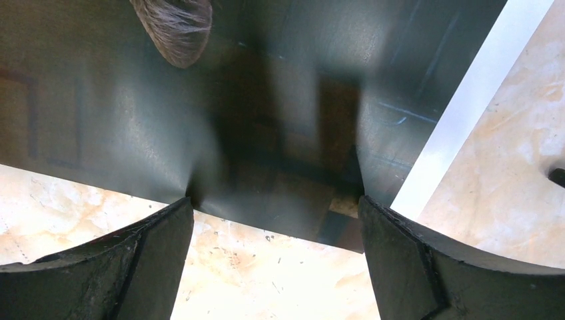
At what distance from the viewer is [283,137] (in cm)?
13.5

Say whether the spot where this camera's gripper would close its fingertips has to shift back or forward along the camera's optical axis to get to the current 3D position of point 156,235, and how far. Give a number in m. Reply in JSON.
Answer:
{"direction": "back", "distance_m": 0.047}

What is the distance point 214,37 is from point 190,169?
0.205ft

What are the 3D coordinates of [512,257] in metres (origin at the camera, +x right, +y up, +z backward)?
(0.138, -0.058, -0.171)

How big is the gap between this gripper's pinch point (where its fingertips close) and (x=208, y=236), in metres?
0.045

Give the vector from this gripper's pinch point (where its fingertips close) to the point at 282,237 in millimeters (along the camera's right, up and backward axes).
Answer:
(4, -22, -13)

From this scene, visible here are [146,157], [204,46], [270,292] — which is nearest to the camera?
[204,46]

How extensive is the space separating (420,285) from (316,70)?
8.8 centimetres

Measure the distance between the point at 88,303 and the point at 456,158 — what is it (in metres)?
0.156

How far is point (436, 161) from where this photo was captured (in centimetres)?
14.2

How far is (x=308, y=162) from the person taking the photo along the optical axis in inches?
5.56

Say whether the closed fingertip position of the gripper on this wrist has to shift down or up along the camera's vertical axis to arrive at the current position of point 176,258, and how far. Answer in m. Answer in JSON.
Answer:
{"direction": "down", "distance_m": 0.021}

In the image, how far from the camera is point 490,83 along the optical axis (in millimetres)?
127

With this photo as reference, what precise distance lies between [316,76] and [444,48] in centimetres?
5.4

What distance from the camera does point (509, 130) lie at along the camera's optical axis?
13.7 cm

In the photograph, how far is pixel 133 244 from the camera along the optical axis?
0.087m

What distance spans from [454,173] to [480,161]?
0.043ft

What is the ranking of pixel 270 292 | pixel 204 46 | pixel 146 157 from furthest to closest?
1. pixel 270 292
2. pixel 146 157
3. pixel 204 46

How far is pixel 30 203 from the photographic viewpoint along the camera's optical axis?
150 millimetres

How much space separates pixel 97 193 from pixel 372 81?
0.479 ft

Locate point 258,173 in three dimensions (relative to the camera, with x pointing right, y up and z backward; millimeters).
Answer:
(-12, -5, -143)

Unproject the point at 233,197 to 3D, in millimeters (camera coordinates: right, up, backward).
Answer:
(-25, -18, -149)

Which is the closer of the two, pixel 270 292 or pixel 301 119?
pixel 301 119

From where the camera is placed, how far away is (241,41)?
117 mm

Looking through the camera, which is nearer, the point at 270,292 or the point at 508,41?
the point at 508,41

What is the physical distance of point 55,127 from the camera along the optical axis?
5.15 inches

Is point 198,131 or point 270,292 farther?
point 270,292
